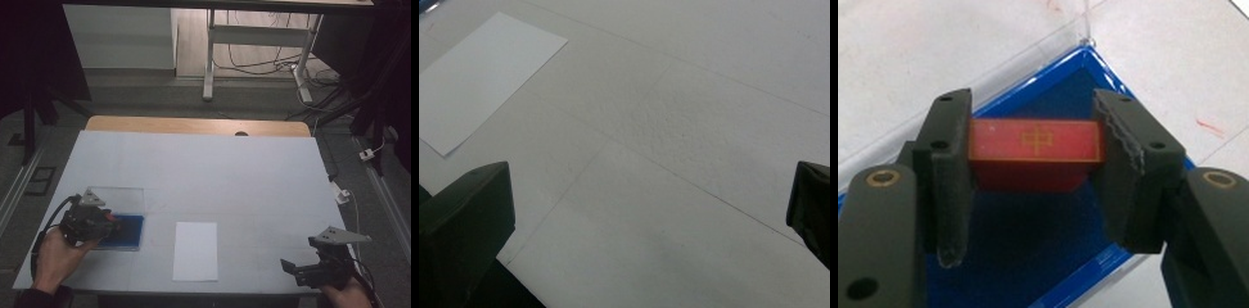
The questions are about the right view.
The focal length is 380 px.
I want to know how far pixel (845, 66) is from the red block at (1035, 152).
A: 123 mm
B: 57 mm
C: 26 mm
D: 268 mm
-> A
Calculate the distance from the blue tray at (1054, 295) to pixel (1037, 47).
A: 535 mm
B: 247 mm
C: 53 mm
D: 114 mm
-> D
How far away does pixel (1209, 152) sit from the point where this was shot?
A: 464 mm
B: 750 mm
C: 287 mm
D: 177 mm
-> D
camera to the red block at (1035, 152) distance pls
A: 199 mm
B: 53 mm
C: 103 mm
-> C
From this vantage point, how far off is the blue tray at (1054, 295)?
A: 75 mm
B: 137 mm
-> B
